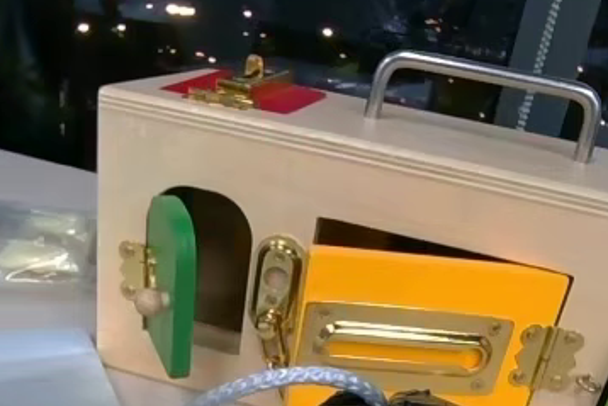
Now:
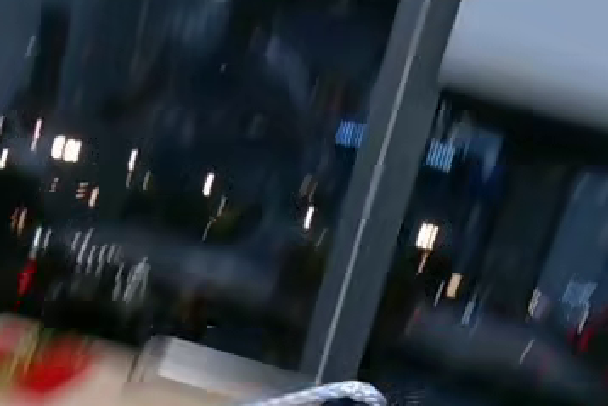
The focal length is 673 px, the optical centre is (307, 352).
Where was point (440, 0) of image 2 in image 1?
out of view
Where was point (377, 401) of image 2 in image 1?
on the gripper
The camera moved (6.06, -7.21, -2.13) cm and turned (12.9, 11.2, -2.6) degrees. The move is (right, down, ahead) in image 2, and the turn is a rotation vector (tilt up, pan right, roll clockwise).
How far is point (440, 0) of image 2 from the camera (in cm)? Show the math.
In image 1: out of view, so can't triangulate
Estimated depth ≈ 90.5 cm
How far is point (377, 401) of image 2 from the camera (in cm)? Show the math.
In image 1: it moves with the camera, so can't triangulate
Estimated depth ≈ 9.2 cm
